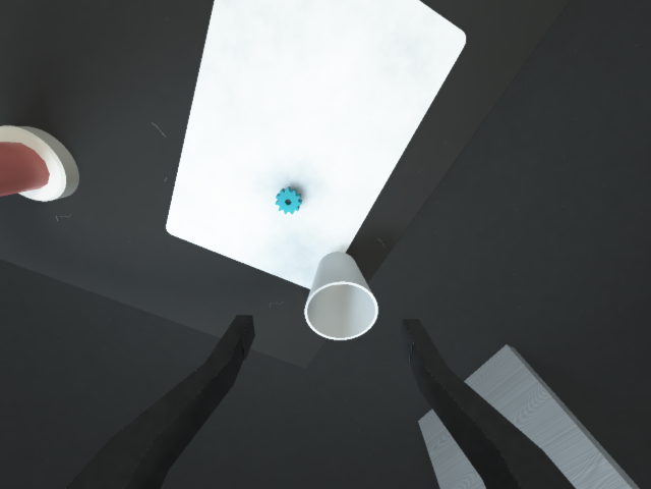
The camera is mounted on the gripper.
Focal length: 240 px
How far away does the cup near <340, 302> sit from the point where this was shot? Answer in mm. 357mm
How far away does pixel <450, 488> sit from the point where this was shot? Answer in mm. 1379mm
How far away does the gear near <287, 204> sit from the point where this was shot? Answer in mm. 323mm
